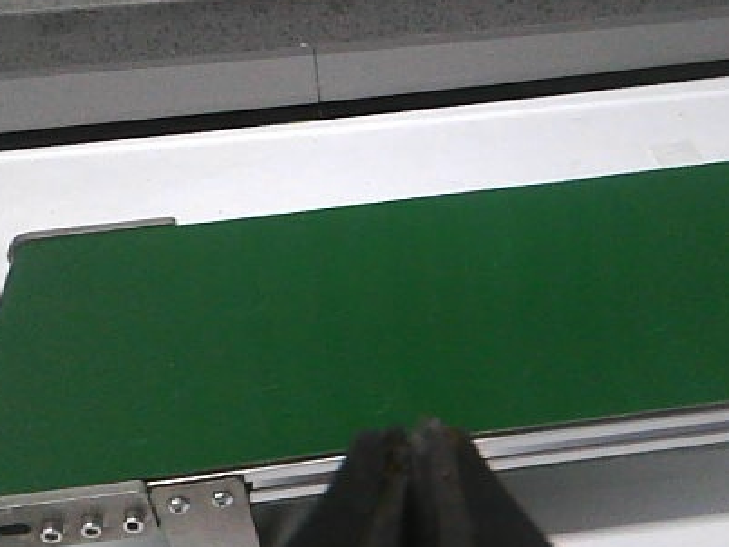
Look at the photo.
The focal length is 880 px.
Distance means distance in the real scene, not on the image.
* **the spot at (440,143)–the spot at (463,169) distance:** 3 centimetres
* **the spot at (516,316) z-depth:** 37 centimetres
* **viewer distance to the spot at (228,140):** 61 centimetres
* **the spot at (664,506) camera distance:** 37 centimetres
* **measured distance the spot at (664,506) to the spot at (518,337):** 10 centimetres
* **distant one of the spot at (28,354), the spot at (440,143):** the spot at (440,143)
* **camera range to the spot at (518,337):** 36 centimetres
